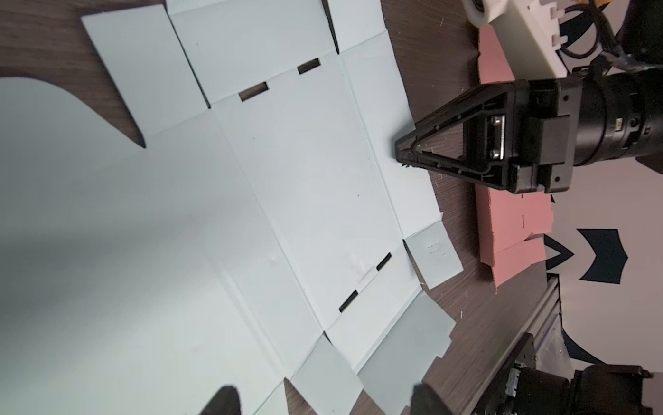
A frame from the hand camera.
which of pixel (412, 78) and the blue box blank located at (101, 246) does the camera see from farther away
pixel (412, 78)
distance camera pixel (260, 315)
18.1 cm
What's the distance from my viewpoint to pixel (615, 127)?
21.8 cm
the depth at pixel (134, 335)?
13.7 cm
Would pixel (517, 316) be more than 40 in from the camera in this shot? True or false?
false
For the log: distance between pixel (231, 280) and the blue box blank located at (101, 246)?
6.1 cm
